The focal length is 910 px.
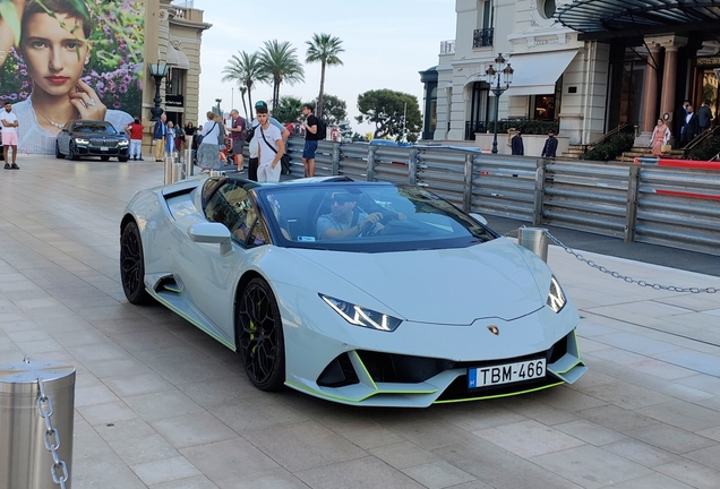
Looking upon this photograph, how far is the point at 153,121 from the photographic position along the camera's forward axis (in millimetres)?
41031

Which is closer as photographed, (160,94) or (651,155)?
(651,155)

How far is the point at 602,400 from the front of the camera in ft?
17.6

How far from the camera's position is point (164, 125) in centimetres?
3225

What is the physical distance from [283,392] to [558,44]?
1323 inches

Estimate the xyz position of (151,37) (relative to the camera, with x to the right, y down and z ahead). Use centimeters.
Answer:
(-922, -912, 4003)

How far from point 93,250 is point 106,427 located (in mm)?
6298

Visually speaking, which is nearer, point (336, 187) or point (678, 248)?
point (336, 187)

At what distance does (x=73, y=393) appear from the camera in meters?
3.04

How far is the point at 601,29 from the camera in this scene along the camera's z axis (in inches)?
1340

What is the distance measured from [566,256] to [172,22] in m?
53.1

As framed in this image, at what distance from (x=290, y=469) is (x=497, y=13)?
40813mm

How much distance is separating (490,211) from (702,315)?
8001 millimetres

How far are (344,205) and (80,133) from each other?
1052 inches

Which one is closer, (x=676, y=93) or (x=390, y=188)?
(x=390, y=188)

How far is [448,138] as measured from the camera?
152ft

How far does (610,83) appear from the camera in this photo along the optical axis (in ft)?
118

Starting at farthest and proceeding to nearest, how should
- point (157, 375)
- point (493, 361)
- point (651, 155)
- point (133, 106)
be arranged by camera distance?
point (133, 106)
point (651, 155)
point (157, 375)
point (493, 361)

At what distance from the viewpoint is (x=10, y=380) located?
9.52 ft

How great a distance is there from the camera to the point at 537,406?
517 centimetres

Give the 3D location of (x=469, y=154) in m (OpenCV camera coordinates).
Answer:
(1.96, -1.61, 16.23)

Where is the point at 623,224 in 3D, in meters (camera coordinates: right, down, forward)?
(3.75, -0.28, 12.91)

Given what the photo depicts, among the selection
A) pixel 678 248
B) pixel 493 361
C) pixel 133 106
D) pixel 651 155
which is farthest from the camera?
pixel 133 106
